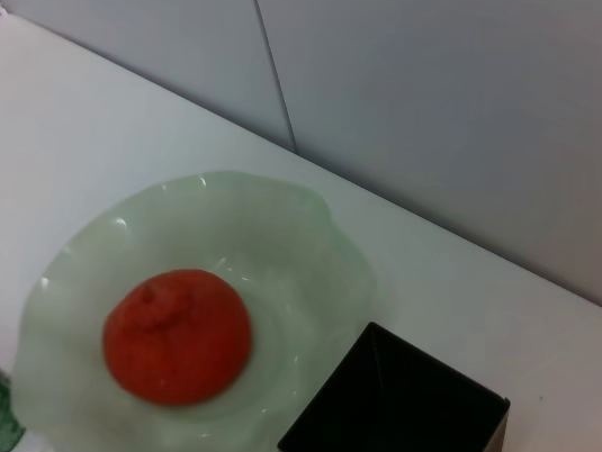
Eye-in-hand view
> Point (380, 43) and point (450, 250): which one is nearer to the camera?
Point (380, 43) is nearer.
> Point (59, 138) and point (317, 111): which one is nearer to the camera?
Point (317, 111) is nearer.
> Point (101, 223) and point (413, 2): which one is nearer to the camera?
Point (413, 2) is nearer.
> Could you estimate how far point (288, 400) is from the camera? A rough figure will do.
About 41 centimeters.
